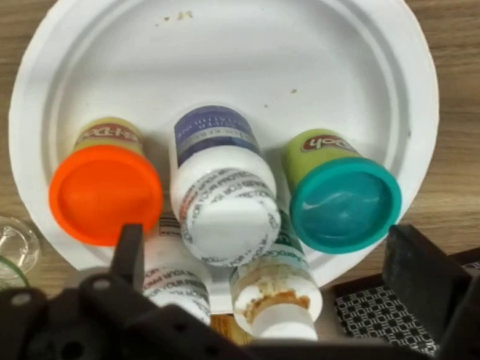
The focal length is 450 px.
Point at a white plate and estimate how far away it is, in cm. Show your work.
Pixel: (287, 41)
Edges: (10, 126), (430, 55)
Size in pixels = sqrt((430 - 10)^2 + (126 - 55)^2) = 426 px
True size: about 20.5 cm
Depth = focal length * true size / size in pixels = 450 * 20.5 / 426 = 21.7 cm
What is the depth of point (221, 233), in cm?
18.0
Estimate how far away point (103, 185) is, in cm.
20.4
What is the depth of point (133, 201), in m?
0.209
